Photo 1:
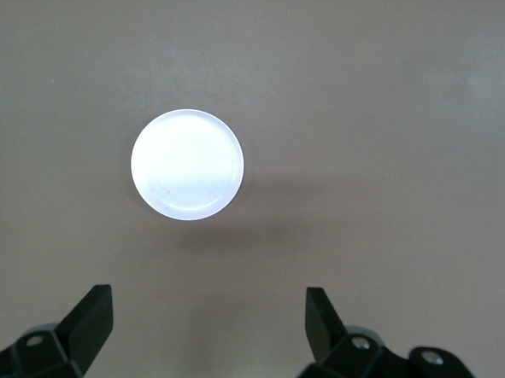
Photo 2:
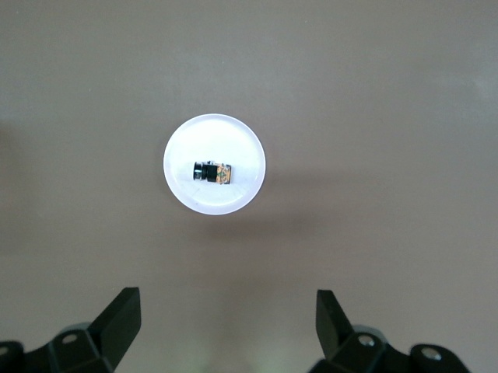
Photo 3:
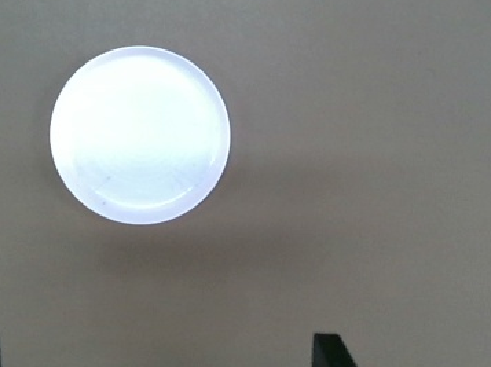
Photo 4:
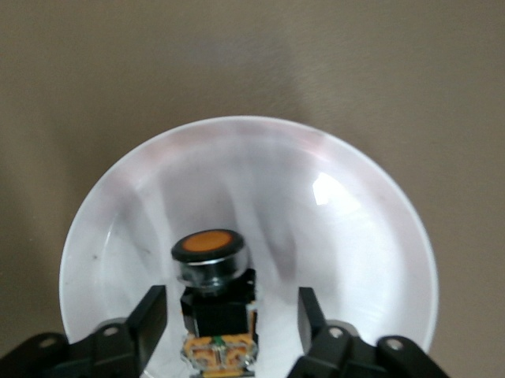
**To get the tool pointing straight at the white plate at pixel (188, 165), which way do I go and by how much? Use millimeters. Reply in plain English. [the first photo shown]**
62 mm left and 29 mm up.

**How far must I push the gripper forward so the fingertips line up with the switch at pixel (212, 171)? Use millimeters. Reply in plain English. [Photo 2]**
380 mm or so.

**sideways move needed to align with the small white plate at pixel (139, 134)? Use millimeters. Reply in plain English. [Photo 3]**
45 mm left to line up with the small white plate at pixel (139, 134).

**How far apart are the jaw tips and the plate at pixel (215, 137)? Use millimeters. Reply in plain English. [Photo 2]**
Something like 420 mm.

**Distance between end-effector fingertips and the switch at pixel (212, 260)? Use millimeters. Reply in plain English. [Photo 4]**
About 44 mm.

